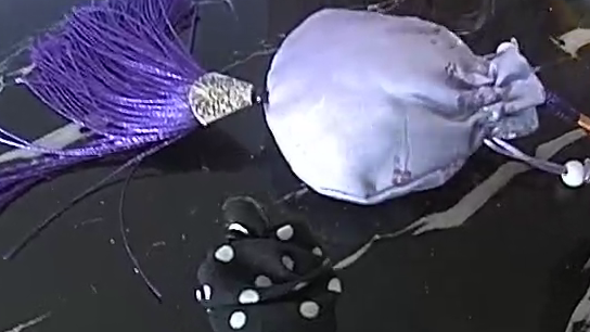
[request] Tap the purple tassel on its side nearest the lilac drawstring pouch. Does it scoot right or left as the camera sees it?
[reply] Left.
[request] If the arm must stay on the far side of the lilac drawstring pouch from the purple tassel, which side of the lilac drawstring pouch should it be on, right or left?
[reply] Right.
